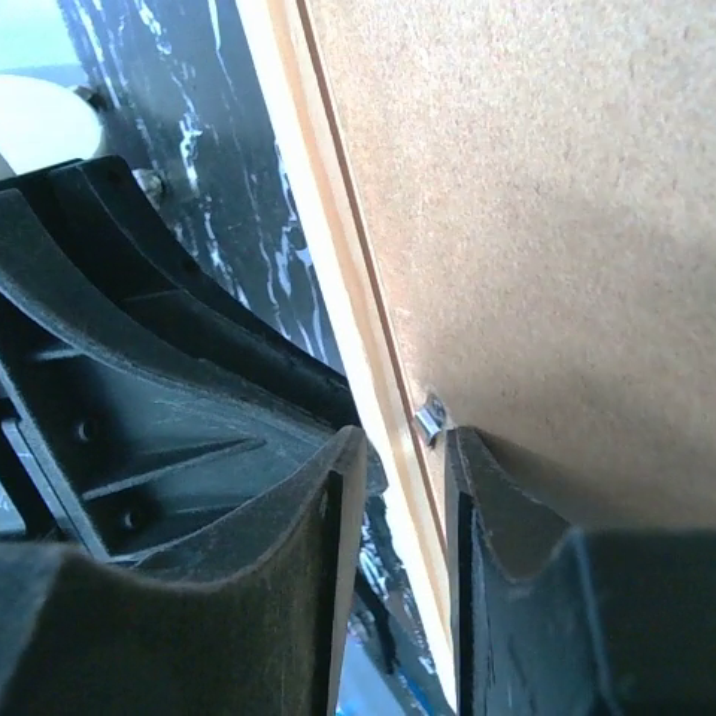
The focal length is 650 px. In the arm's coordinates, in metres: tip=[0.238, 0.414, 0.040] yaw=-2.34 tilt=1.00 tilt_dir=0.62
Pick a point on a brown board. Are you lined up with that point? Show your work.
Brown board: at (709, 205)
Spot straight below the gripper: (452, 416)
Gap right in the image ~ 0.046 m
Gap up in the image ~ 0.074 m
Image right, in the arm's axes = (cos(yaw), sin(yaw)) = (cos(-2.34), sin(-2.34)) = (-0.696, -0.718)
Image up, in the arm's axes = (-sin(yaw), cos(yaw)) = (0.718, -0.696)
Move = gap right * image right + gap up * image up = 0.046 * (-0.696, -0.718) + 0.074 * (0.718, -0.696) = (0.021, -0.085) m
New position = tip + move = (0.238, 0.414) + (0.021, -0.085) = (0.259, 0.329) m
Distance to move = sqrt(0.021**2 + (-0.085)**2) = 0.088 m
Lined up (within 0.02 m)? 0.088 >= 0.02, so no
